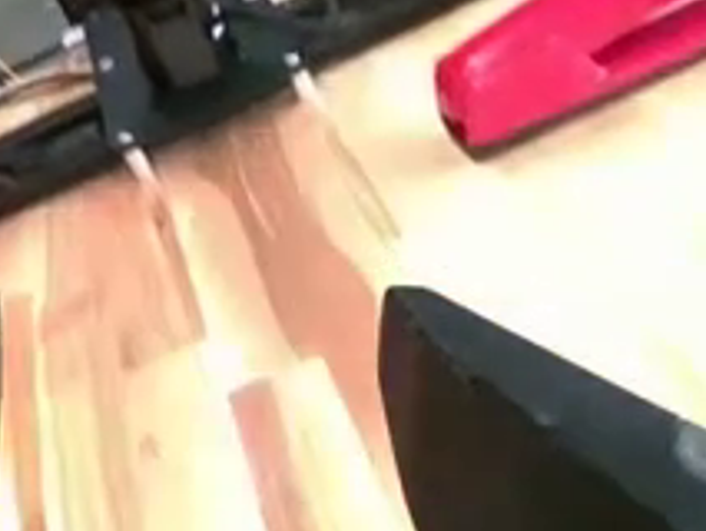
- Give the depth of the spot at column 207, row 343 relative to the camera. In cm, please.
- It's roughly 49.1 cm from the lens.
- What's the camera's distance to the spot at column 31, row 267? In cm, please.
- It's about 57.9 cm away.
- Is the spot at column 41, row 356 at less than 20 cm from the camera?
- no
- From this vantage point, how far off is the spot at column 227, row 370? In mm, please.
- That's 474 mm.
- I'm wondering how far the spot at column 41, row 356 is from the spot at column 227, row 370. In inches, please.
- I get 4.2 in.
